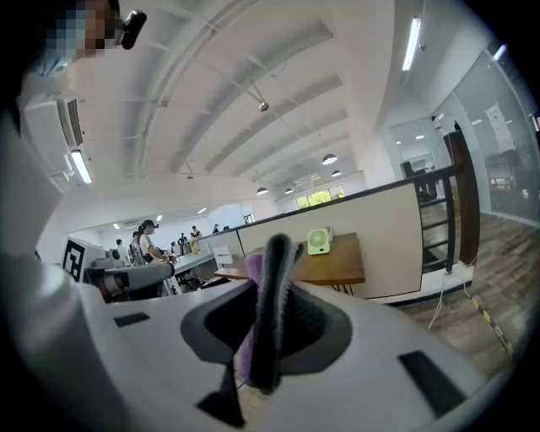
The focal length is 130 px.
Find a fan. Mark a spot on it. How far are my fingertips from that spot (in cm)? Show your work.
Where the fingertips would meet: pixel (263, 276), depth ≈ 10.7 cm
Fan: pixel (317, 241), depth ≈ 74.9 cm
Forward = object depth - fingertip depth = 74.9 - 10.7 = 64.2 cm
Right of the fingertips ≈ 29.3 cm
Down from the fingertips ≈ 10.3 cm
Distance = √(forward² + right² + down²) = √(64.2² + 29.3² + 10.3²) = 71.3 cm
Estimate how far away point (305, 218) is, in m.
1.070
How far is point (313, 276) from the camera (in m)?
0.515
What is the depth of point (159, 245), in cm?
410.2
